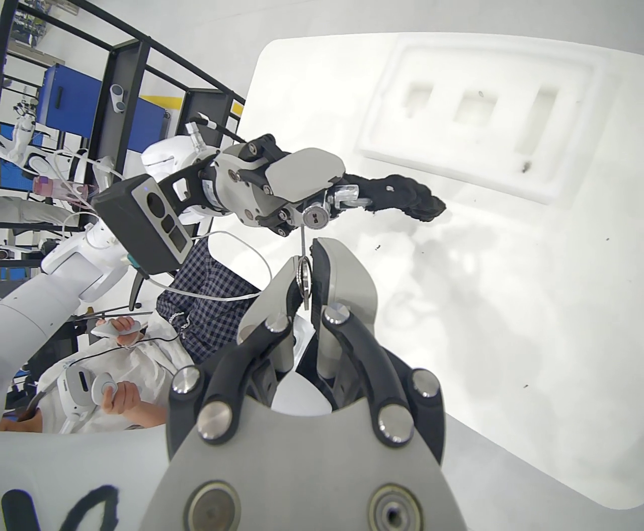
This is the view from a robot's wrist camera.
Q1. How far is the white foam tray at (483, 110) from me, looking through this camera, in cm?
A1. I'd say 34.0 cm.

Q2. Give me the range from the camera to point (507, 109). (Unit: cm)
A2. About 32.3 cm from the camera.

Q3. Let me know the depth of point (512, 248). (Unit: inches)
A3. The depth is 13.6 in.

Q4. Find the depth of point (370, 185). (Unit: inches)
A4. Close to 7.2 in.

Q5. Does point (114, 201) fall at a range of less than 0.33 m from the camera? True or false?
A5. True.

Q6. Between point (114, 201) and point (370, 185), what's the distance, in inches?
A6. Just about 6.8 in.

